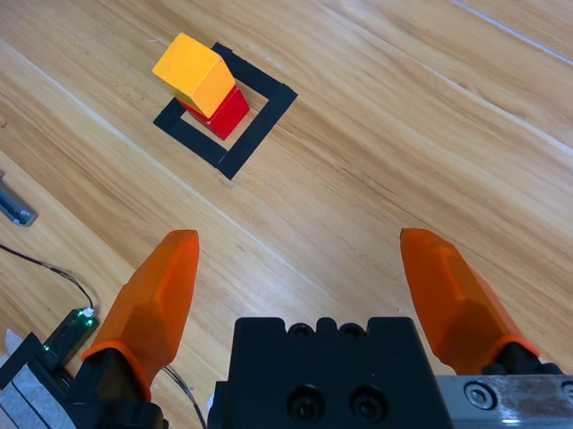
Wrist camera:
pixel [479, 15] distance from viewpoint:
0.315 meters
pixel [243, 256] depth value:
0.312 meters
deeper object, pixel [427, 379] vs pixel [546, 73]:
pixel [546, 73]
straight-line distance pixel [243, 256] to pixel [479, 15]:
0.306 meters
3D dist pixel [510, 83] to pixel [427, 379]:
0.325 meters
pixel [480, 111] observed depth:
0.303 meters
